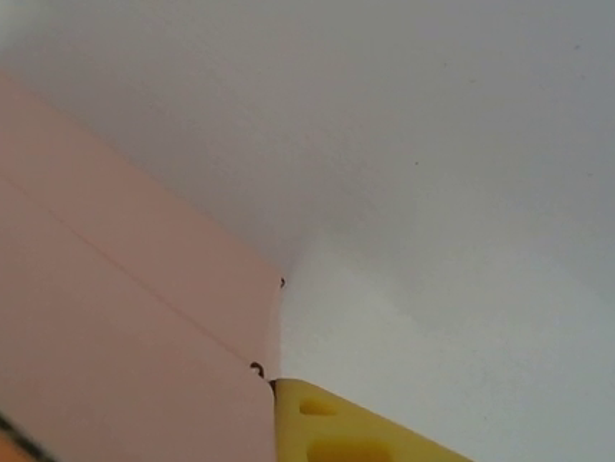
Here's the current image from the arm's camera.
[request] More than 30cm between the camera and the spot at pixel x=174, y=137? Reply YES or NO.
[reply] NO
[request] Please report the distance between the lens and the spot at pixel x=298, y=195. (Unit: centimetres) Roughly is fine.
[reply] 21cm
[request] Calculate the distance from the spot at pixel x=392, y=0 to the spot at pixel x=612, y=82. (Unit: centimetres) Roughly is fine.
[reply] 8cm
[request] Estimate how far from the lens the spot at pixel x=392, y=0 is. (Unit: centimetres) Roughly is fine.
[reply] 20cm
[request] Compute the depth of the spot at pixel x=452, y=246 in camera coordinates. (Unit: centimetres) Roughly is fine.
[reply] 21cm
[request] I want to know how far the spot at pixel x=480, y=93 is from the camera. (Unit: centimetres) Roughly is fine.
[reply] 20cm
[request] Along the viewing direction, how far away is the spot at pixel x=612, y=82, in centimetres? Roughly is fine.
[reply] 20cm
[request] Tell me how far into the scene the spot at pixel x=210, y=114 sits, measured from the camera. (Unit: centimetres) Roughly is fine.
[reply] 20cm
